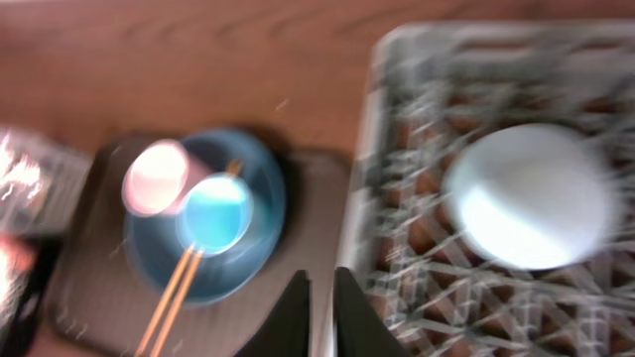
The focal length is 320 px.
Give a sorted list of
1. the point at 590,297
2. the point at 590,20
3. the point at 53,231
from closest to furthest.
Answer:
the point at 590,297
the point at 590,20
the point at 53,231

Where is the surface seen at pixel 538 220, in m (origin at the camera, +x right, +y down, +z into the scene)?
(0.164, 0.032, 0.233)

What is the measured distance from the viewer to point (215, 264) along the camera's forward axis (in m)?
0.398

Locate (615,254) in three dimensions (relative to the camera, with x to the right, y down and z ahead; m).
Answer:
(0.266, 0.069, 0.283)

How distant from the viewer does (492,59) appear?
31.3 cm

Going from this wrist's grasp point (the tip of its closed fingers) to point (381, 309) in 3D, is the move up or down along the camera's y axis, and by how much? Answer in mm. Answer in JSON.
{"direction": "down", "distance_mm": 101}

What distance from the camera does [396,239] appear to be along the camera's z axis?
0.344m

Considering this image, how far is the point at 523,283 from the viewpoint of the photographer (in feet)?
0.966

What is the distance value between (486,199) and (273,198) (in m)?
0.222

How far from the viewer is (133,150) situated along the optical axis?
1.592 ft

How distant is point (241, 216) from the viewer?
0.318m

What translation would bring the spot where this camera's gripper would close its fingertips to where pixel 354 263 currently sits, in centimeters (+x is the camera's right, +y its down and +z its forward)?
(3.4, 3.8, 17.7)

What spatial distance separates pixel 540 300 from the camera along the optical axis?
28.9 cm

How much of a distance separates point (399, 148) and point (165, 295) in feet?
1.011

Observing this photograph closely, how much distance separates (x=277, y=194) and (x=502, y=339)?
0.258 m

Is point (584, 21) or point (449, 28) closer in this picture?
point (449, 28)

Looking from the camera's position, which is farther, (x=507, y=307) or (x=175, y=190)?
(x=175, y=190)

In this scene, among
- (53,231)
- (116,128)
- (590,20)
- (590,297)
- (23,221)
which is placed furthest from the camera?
(116,128)

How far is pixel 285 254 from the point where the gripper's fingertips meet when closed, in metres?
0.293

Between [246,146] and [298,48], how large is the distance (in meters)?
0.168

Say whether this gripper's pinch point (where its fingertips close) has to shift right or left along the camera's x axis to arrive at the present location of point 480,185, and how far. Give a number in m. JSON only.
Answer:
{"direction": "right", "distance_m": 0.130}

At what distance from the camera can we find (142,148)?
481 mm

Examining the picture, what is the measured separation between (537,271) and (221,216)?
1.004 feet

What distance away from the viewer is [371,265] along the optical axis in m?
0.337

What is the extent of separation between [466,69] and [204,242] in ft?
1.060

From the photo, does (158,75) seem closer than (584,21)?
No

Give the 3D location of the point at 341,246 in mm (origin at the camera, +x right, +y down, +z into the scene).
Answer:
(31, 79, 365)
